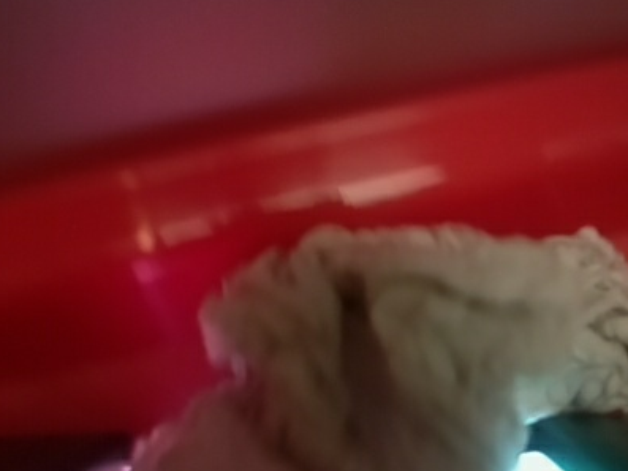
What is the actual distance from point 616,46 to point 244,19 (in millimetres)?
59

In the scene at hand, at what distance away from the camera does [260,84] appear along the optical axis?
79mm

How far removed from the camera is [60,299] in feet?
0.25

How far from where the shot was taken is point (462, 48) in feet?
0.27

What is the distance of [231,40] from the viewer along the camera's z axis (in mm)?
79

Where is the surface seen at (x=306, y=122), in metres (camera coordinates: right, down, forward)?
(-0.001, -0.017, 0.079)

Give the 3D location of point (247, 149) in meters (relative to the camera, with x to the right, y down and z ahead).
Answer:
(-0.010, -0.013, 0.078)

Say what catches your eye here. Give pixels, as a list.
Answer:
- crumpled paper (416,394)

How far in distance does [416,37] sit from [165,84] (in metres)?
0.04

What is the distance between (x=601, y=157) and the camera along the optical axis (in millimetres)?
81

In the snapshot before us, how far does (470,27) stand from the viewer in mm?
82

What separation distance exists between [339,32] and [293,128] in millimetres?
16

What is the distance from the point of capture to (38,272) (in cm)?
7.5

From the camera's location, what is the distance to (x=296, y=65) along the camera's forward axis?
79 millimetres

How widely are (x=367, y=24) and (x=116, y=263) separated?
0.05 metres
